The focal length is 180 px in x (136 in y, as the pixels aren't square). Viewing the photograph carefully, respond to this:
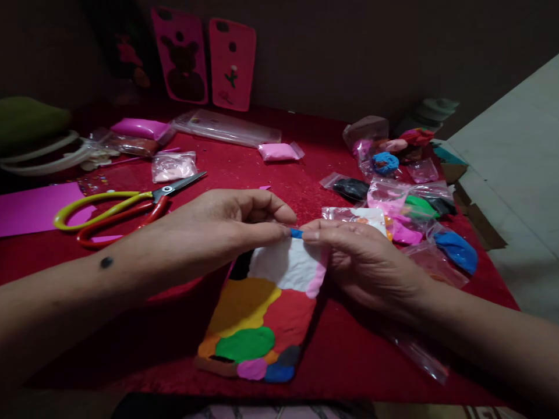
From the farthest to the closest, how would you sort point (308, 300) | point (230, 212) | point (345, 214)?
point (345, 214), point (308, 300), point (230, 212)

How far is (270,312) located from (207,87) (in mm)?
507

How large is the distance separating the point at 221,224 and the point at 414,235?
24.6 cm

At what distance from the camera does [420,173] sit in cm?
35.1

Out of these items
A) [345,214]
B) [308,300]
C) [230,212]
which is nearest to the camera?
[230,212]

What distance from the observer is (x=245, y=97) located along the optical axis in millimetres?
383

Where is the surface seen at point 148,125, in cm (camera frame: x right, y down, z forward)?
(-19.8, -17.0, 29.1)

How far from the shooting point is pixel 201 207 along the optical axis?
11.1 centimetres

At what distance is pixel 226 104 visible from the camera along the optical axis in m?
0.394

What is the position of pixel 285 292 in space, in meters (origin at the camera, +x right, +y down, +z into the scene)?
(0.005, 0.088, 0.148)

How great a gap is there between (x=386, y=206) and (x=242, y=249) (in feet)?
0.777

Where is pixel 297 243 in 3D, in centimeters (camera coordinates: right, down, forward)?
(1.5, 3.7, 15.4)

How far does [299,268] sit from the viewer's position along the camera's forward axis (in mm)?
152

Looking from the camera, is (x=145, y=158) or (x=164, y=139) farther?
(x=164, y=139)

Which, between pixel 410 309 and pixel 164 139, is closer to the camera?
pixel 410 309

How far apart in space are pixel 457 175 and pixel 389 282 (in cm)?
171.0

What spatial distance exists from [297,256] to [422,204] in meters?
0.222

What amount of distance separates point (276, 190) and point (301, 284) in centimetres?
17.2

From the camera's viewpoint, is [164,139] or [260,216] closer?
[260,216]

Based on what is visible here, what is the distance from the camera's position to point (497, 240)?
1061 millimetres

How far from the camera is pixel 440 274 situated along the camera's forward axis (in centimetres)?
21.4

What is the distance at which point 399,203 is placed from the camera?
0.257m

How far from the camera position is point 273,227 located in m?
0.126
